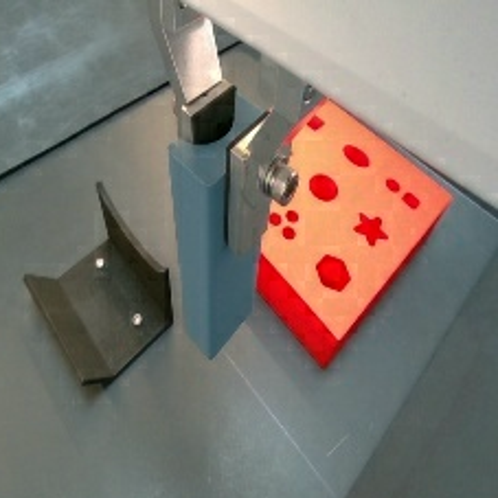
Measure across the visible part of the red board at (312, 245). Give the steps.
Actual size ≈ 23.4 cm
Endpoints: (267, 304), (389, 146)
Size in the image = √((389 − 267)² + (304 − 146)²) = 200 px
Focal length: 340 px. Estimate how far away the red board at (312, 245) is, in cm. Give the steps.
Distance from the camera = focal length × actual size / size in the image = 340 × 23.4 / 200 = 39.8 cm
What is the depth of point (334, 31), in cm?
6.7
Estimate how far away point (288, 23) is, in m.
0.073
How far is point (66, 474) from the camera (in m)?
0.309
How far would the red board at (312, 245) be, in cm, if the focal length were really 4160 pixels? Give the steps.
Distance from the camera = focal length × actual size / size in the image = 4160 × 23.4 / 200 = 486.7 cm
